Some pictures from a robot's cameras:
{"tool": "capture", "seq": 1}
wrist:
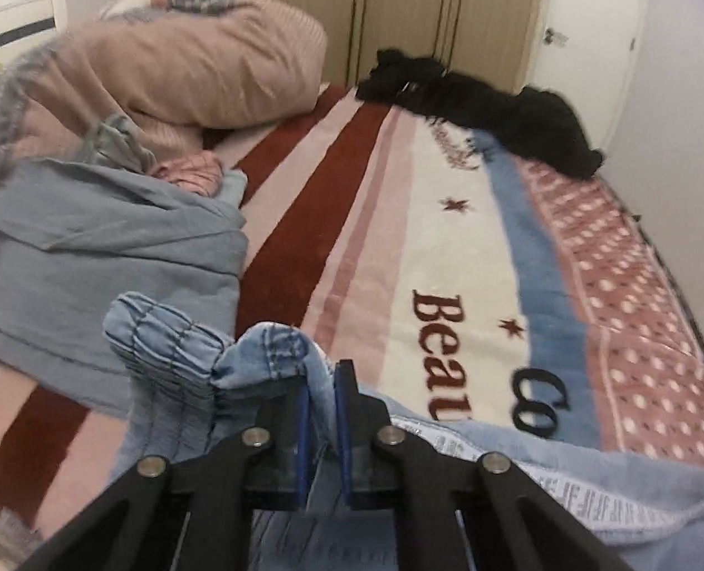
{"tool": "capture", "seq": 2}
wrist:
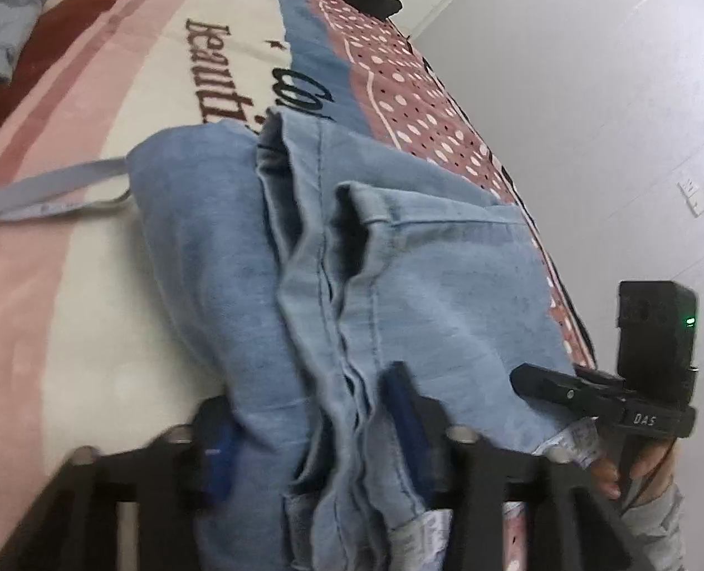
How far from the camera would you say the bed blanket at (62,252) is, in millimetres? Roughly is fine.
108 mm
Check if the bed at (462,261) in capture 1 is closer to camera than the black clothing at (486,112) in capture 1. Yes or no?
Yes
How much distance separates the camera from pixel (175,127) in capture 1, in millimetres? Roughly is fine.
422 mm
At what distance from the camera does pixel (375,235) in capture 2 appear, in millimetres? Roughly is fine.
127 mm
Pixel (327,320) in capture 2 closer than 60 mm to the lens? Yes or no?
No
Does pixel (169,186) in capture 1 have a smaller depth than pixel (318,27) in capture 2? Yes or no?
Yes
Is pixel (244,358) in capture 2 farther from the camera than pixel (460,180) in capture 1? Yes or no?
No
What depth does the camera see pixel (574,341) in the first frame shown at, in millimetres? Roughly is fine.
312 mm
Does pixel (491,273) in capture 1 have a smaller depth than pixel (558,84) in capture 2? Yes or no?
Yes
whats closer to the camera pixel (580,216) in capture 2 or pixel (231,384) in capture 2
Pixel (231,384) in capture 2
